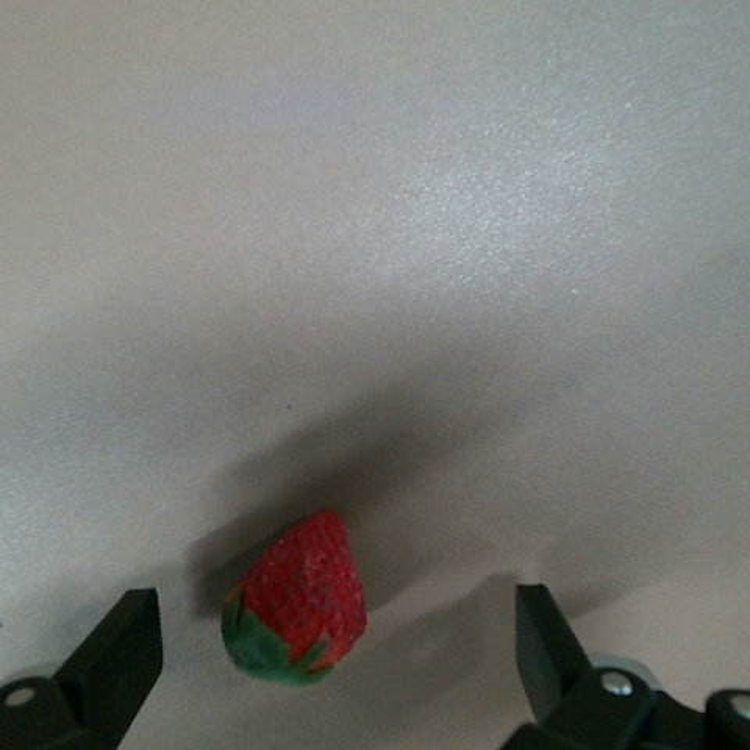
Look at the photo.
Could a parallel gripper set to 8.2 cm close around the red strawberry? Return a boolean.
true
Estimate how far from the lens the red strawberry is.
13.1 cm
